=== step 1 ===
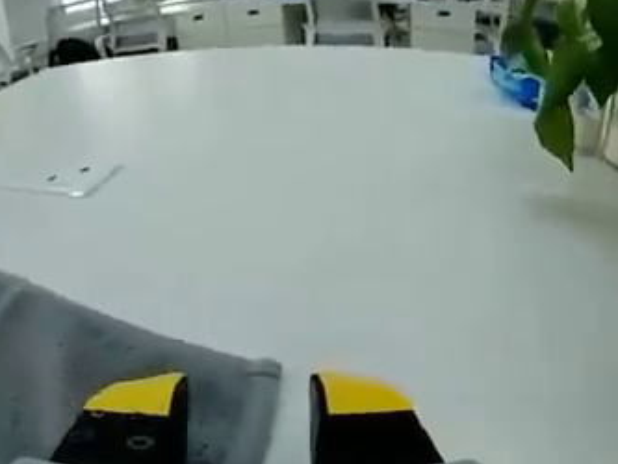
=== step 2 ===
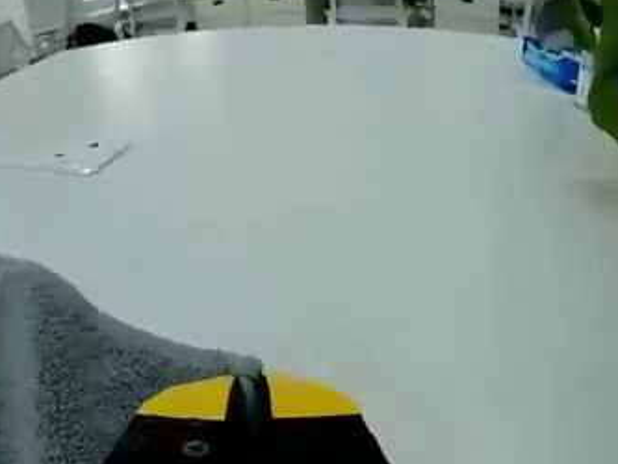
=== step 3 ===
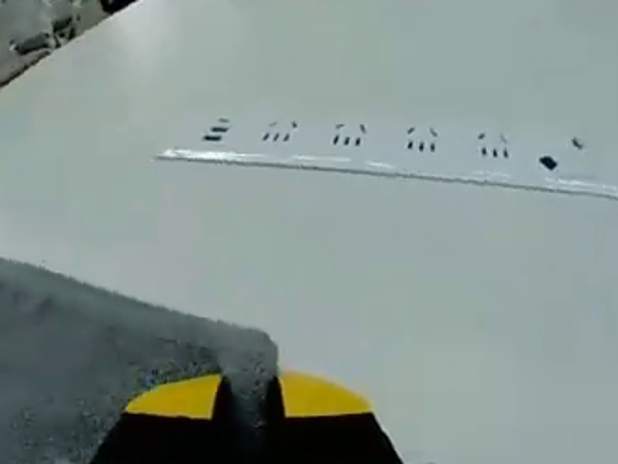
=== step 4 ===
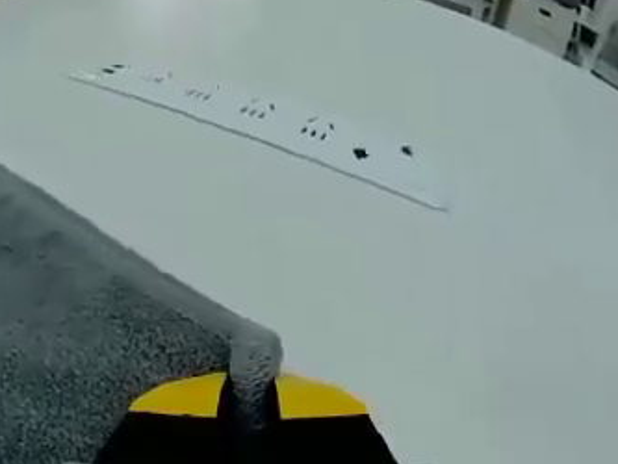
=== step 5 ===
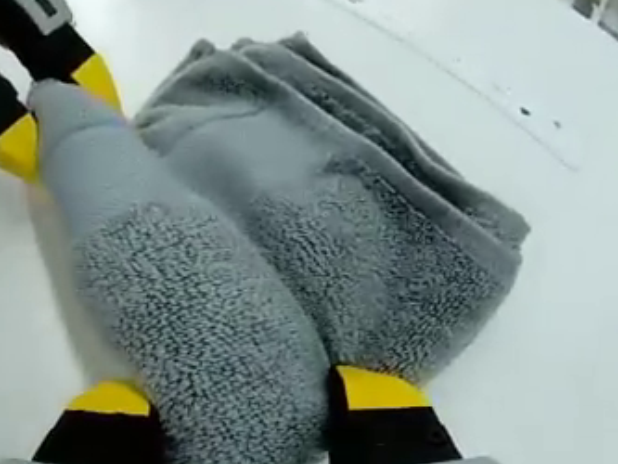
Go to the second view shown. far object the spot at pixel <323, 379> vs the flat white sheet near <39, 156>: the flat white sheet near <39, 156>
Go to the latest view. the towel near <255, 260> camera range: 118 millimetres
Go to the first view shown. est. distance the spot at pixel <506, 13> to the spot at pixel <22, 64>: 3903 millimetres
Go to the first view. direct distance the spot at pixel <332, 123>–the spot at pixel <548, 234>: 238 millimetres
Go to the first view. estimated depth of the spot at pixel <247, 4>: 2251 millimetres
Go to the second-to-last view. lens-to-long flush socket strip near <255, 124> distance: 237 millimetres
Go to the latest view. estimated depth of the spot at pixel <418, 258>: 136 millimetres
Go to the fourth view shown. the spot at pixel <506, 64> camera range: 456 millimetres
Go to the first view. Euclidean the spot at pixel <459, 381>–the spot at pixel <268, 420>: 84 millimetres
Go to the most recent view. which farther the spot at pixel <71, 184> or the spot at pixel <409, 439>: the spot at pixel <71, 184>
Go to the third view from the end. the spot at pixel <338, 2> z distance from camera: 435 millimetres
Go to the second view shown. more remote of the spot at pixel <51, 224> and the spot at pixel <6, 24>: the spot at pixel <6, 24>
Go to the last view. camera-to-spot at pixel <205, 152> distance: 150 millimetres
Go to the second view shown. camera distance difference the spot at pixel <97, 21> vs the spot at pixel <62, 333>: 2188 millimetres
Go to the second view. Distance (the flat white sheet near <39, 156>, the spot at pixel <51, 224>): 124 millimetres
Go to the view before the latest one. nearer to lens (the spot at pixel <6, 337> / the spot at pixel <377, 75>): the spot at pixel <6, 337>
